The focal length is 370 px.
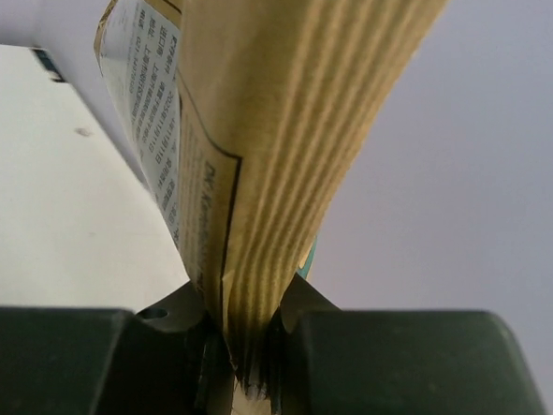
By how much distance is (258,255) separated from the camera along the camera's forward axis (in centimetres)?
6.8

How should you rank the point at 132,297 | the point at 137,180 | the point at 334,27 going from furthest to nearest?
the point at 137,180
the point at 132,297
the point at 334,27

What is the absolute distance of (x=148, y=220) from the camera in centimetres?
78.3

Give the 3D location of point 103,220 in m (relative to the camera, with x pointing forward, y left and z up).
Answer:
(0.712, 0.340, -0.026)

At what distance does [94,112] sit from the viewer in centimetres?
86.0

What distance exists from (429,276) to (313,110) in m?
0.58

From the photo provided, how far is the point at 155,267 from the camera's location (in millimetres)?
727

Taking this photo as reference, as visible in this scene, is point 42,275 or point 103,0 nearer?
point 42,275

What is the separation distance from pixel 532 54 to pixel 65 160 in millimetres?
802

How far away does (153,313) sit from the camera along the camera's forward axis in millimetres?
76

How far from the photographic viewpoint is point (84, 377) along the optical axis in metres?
0.03

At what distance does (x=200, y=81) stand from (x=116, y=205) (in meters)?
0.77

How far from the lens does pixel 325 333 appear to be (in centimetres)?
3.3

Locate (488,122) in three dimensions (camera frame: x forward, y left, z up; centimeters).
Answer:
(47.9, -27.8, 11.1)

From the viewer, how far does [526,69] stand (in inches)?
17.53

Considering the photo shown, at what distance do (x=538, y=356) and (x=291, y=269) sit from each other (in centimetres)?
60.8

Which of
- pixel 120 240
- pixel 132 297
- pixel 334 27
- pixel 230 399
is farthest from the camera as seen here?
pixel 120 240

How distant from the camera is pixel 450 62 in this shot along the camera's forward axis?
483mm

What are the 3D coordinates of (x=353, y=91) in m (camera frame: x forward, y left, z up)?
(0.052, -0.011, 0.017)

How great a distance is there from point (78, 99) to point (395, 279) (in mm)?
806

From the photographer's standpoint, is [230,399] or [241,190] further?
[230,399]

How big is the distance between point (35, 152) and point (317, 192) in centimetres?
80.7

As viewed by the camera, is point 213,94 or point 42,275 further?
point 42,275
